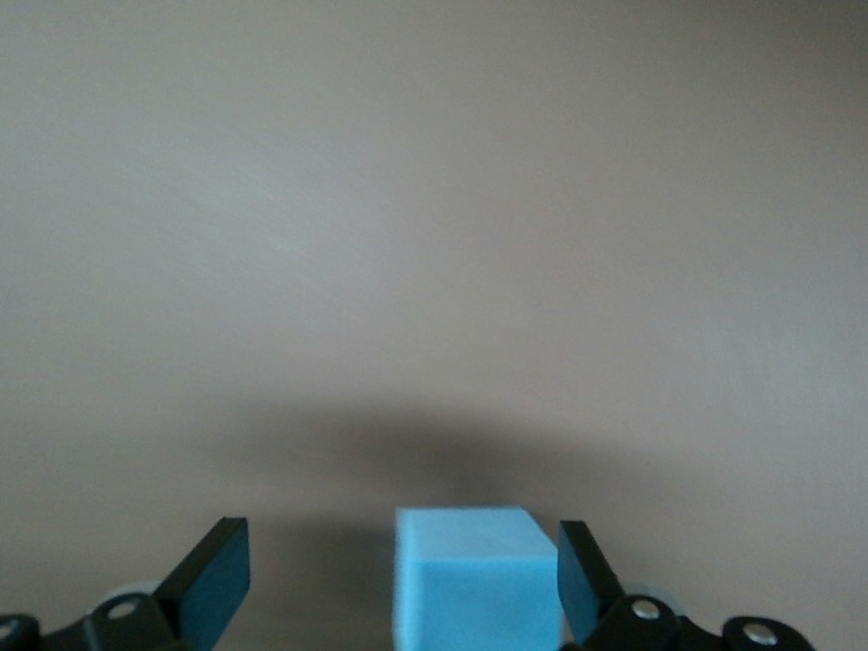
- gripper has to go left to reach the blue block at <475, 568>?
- Nope.
